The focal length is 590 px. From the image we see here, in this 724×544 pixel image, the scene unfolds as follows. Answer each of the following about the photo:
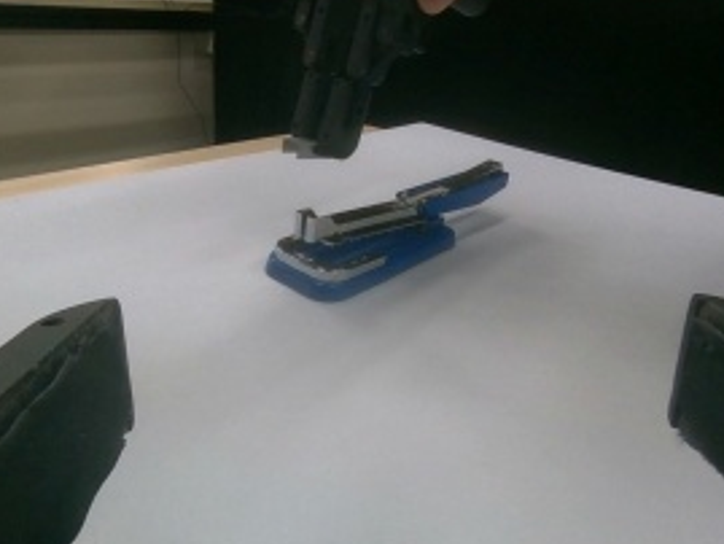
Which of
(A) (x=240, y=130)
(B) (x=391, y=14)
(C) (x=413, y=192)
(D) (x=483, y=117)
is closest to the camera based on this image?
(B) (x=391, y=14)

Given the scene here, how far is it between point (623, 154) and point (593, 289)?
1.773 ft

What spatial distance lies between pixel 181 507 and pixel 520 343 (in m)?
0.18

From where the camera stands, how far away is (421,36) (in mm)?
287

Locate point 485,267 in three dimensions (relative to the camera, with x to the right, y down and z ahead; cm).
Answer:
(7.9, -0.2, 38.0)

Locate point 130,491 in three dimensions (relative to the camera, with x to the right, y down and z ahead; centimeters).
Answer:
(-7.7, 7.3, 18.9)

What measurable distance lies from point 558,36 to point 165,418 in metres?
0.81

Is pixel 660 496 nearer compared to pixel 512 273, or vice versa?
pixel 660 496

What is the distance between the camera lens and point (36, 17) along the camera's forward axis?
137.9cm

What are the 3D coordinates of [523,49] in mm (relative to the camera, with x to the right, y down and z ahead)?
(238, -329, 878)

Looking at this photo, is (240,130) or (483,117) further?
(240,130)

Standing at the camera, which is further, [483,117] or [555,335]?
[483,117]

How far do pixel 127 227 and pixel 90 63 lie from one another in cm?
135.5

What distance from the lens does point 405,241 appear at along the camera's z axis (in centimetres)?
36.7

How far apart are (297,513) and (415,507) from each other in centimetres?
4.0

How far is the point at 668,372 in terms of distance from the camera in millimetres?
289

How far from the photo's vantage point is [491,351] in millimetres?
290

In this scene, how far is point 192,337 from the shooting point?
0.27 metres

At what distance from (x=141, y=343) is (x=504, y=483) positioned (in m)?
0.17

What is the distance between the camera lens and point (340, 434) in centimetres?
22.5

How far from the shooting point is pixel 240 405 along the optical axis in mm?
234

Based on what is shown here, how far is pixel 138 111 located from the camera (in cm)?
163.2

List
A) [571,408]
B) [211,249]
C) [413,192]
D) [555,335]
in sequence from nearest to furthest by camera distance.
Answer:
[571,408] < [555,335] < [211,249] < [413,192]
